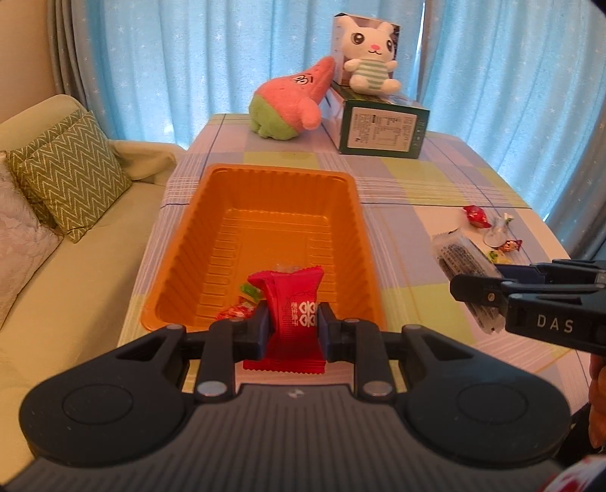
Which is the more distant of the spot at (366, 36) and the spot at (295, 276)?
spot at (366, 36)

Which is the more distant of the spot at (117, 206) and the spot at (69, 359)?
spot at (117, 206)

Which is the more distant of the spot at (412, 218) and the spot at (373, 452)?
spot at (412, 218)

